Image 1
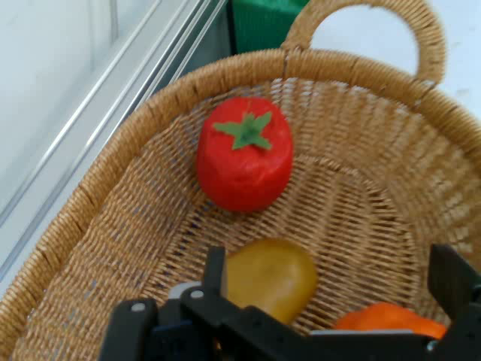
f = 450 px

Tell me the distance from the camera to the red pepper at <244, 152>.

Approx. 28.5 cm

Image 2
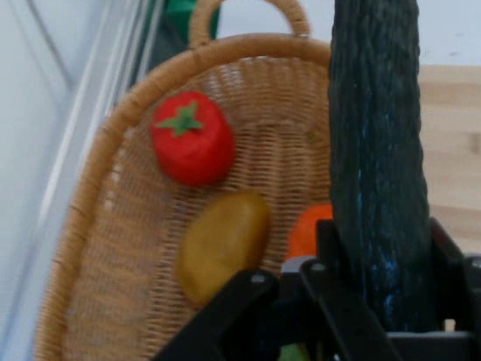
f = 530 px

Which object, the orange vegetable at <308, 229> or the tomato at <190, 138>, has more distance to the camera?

The tomato

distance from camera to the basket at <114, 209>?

Approx. 43.9 cm

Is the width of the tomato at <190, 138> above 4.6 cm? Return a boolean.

True

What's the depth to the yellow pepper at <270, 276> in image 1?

Approx. 25.4 cm

